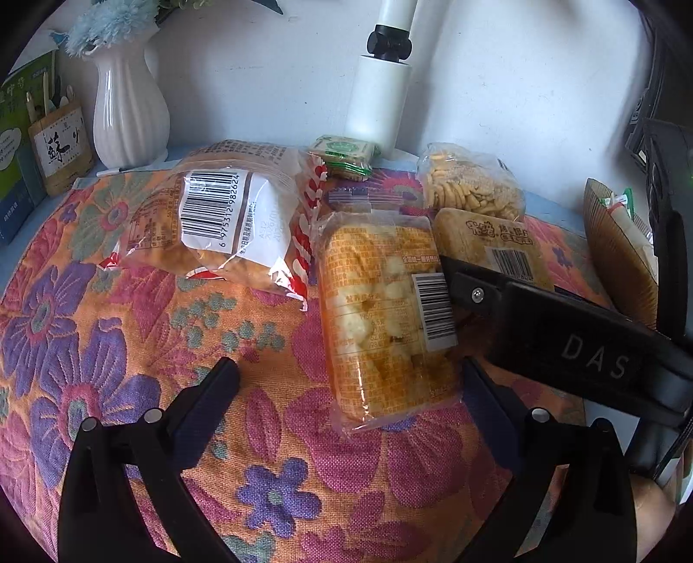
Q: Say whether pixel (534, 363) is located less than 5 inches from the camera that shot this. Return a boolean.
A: True
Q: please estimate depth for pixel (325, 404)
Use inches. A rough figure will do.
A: About 4 inches from the camera.
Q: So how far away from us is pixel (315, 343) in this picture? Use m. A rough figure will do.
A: The depth is 0.12 metres.
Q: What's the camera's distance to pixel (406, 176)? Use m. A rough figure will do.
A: Pixel (406, 176) sits about 0.20 metres away.
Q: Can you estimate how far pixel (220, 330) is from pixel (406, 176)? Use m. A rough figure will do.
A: Around 0.18 metres, point to point.
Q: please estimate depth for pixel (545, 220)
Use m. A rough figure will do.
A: It's roughly 0.24 metres from the lens.
